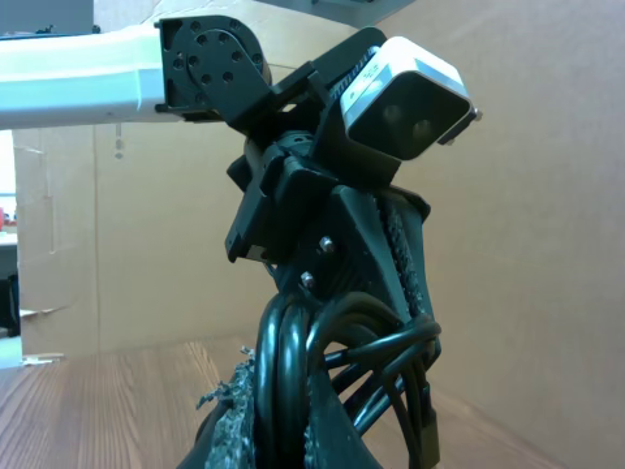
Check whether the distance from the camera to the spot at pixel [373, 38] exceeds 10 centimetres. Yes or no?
Yes
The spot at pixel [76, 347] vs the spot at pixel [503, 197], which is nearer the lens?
The spot at pixel [503, 197]
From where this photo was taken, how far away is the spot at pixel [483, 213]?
Around 74.4 centimetres
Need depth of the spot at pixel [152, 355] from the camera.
Around 94.0 centimetres
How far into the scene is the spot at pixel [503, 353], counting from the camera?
Around 69.8 centimetres
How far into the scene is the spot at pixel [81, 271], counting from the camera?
Around 90.1 centimetres
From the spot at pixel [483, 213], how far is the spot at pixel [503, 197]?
Around 4.9 centimetres
